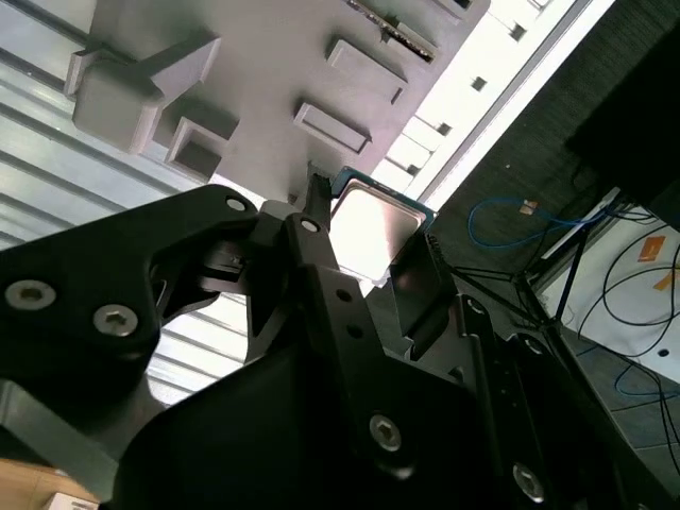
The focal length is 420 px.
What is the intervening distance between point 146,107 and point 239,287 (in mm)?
104

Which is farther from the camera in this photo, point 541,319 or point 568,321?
point 568,321

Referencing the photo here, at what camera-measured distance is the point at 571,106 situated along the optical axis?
1142 mm

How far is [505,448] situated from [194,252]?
0.075 m

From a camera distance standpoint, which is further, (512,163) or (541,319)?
(512,163)

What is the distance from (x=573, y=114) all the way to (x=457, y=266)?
58.0 centimetres

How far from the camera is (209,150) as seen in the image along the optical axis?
1.056ft

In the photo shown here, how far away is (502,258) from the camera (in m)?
1.444

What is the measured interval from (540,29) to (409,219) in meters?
0.232

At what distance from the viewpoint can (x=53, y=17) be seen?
0.277m

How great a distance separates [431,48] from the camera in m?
0.271

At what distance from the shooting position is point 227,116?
30.8 centimetres

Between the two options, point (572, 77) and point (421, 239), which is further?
point (572, 77)

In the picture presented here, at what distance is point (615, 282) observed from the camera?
1321mm

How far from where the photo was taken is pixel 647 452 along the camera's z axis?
2154 mm

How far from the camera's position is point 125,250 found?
3.06 inches

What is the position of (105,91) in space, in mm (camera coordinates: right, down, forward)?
(-93, -64, 165)

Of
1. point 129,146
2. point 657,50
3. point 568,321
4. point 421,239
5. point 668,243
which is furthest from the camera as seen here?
point 568,321

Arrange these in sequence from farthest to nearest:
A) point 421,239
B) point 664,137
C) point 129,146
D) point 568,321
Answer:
point 568,321 → point 664,137 → point 129,146 → point 421,239

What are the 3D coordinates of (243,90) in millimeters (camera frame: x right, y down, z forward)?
(-68, -115, 298)

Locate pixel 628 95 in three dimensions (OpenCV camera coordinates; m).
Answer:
(0.746, -0.406, 1.071)

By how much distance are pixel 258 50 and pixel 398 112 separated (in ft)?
0.352

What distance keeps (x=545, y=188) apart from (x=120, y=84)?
4.400ft
